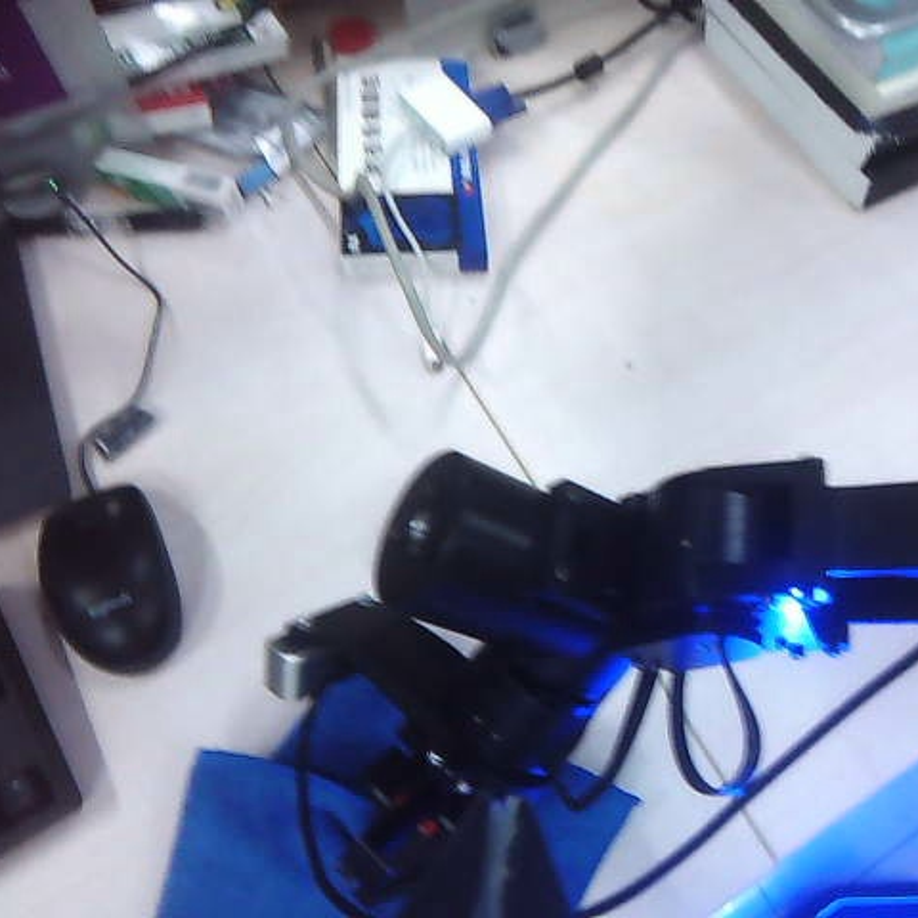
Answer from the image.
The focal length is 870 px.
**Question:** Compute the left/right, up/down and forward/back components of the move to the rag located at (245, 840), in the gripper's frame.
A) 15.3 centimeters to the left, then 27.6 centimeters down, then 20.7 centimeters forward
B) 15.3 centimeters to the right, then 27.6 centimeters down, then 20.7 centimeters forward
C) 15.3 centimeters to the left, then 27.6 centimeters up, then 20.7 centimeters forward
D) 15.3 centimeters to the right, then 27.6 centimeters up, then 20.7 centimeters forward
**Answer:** A

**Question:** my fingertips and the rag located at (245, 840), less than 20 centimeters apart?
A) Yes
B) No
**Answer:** B

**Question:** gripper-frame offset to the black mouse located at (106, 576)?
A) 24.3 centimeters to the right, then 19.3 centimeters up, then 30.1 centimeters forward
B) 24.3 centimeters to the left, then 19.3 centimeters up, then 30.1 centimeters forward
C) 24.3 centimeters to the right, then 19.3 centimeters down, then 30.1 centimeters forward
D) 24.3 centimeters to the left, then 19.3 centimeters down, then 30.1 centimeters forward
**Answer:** D

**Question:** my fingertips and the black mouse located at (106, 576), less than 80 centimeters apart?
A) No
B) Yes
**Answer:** B

